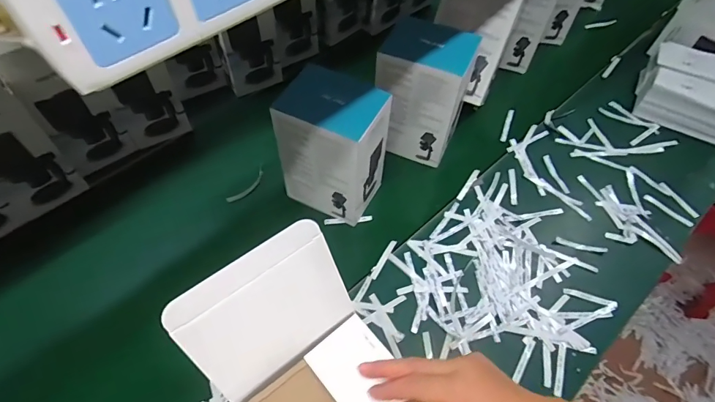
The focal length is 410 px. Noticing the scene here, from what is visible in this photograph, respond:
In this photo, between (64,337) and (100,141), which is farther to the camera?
(100,141)

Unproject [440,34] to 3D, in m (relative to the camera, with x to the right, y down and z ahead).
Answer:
(0.139, -0.278, 0.700)

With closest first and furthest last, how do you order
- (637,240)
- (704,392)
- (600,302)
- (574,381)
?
1. (574,381)
2. (600,302)
3. (637,240)
4. (704,392)

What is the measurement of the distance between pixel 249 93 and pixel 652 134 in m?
0.88

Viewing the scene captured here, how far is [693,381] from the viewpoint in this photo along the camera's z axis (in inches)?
50.05

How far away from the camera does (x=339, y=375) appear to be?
1.296ft

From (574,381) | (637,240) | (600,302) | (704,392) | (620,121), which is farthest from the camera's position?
(704,392)

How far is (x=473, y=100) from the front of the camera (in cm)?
85.4

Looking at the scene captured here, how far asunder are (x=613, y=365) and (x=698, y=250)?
1.622ft

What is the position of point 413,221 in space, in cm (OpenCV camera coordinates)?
(14.0, 5.3, 102.7)

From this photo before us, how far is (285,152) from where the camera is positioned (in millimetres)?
676

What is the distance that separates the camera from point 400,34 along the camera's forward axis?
699mm

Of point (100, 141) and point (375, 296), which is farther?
point (100, 141)

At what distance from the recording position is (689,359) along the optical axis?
1.30 meters

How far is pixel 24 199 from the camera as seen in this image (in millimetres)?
709

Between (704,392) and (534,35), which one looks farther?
(704,392)

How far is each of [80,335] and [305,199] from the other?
0.44 meters

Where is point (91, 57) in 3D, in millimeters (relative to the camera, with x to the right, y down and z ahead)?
(-95, -51, 147)

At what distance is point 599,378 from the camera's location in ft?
4.22

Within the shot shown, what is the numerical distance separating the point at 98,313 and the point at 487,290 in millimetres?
665

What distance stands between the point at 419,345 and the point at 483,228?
253 mm

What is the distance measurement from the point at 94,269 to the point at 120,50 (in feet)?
2.28

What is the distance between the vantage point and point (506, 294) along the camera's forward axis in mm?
681
